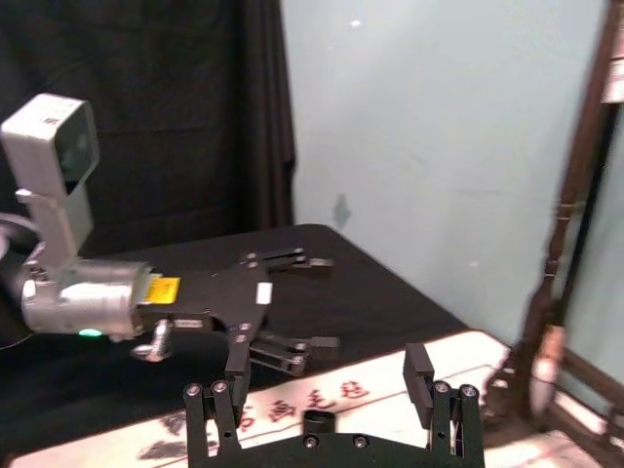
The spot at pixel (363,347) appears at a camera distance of 0.42 metres.
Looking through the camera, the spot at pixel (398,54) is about 0.56 metres away.
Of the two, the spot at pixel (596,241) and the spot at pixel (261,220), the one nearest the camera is the spot at pixel (596,241).
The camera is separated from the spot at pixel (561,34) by 0.35 metres.
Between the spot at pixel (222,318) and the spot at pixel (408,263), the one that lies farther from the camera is the spot at pixel (408,263).
